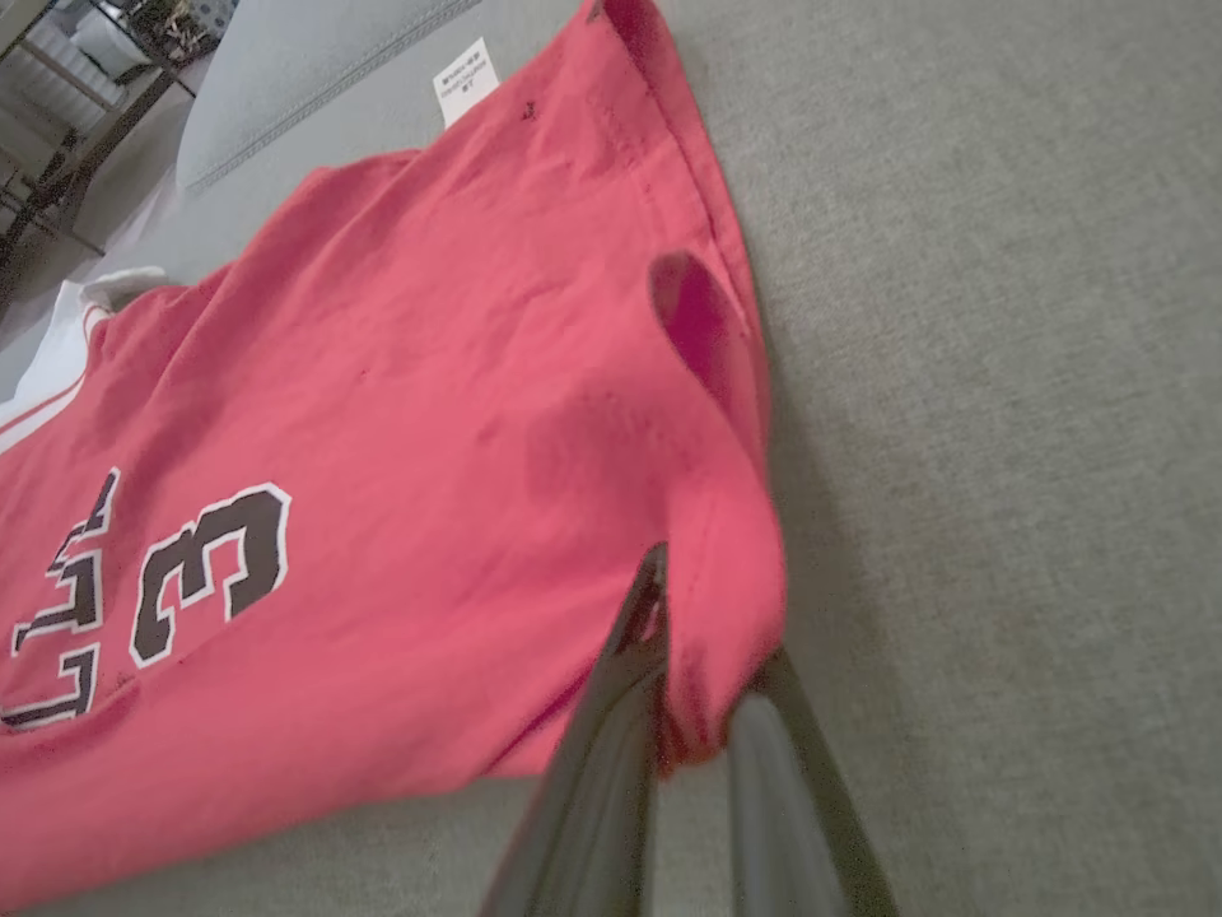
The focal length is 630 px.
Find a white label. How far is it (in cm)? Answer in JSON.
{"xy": [467, 78], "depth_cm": 26.9}
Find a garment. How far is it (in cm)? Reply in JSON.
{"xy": [264, 594], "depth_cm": 17.8}
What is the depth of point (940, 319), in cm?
13.8
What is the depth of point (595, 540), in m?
0.136
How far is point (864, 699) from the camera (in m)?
0.123
